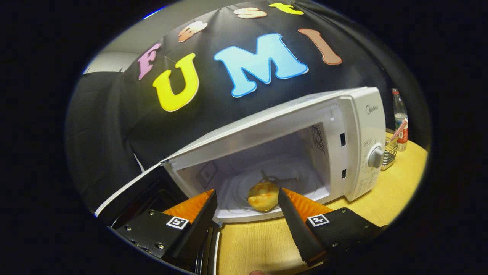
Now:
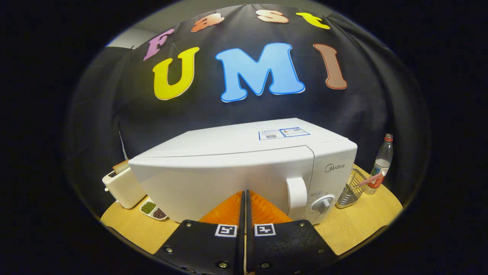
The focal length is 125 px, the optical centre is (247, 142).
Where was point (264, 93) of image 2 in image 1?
[272, 80]
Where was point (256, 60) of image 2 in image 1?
[254, 53]
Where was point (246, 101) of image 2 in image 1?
[257, 92]
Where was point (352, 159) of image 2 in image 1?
[380, 102]
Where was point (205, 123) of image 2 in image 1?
[223, 123]
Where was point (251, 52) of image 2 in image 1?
[247, 47]
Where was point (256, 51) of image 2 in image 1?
[251, 45]
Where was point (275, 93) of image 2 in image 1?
[283, 78]
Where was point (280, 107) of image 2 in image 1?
[292, 91]
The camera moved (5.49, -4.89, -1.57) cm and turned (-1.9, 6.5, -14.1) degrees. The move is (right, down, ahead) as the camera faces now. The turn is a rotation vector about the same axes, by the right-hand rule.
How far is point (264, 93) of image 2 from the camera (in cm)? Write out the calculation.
Match in image 1: (272, 80)
Lens distortion: too large to triangulate
Estimated depth ~ 46.8 cm
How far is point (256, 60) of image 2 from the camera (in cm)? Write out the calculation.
Match in image 1: (254, 53)
Lens distortion: too large to triangulate
Estimated depth ~ 41.8 cm
